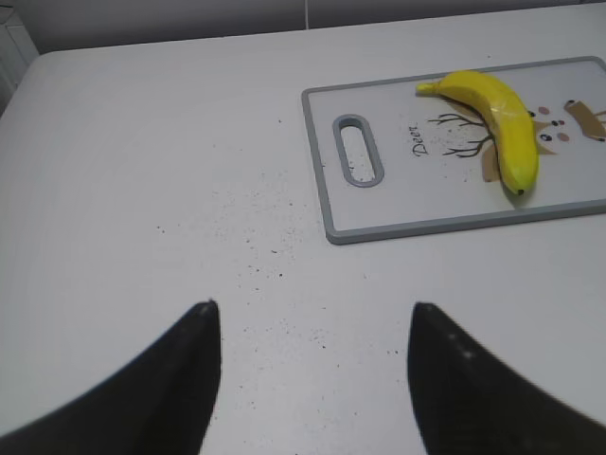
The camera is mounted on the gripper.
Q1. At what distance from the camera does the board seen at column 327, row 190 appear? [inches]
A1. 17.8 in.

